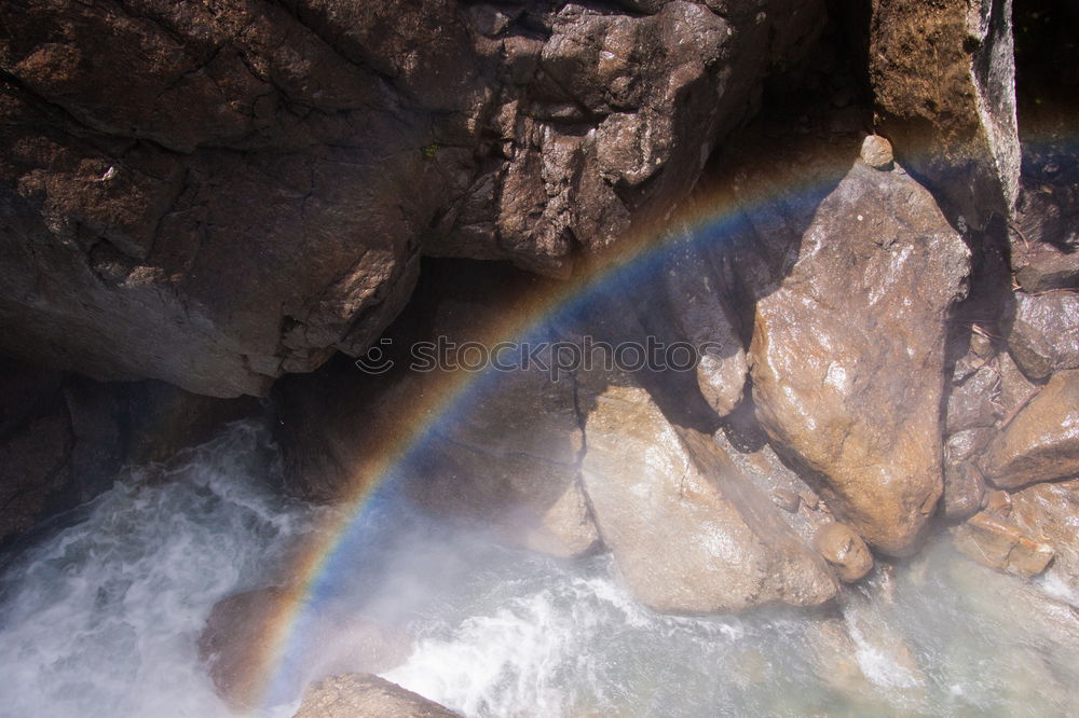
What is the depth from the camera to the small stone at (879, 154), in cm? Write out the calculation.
Edges: (876, 134), (876, 169)
Actual size parallel to the image plane ≈ 26.8 cm
Size in pixels = 169 - 134 = 35 px
Focal length ≈ 610 px
Distance = focal length × actual size / size in pixels = 610 × 26.8 / 35 = 467.1 cm
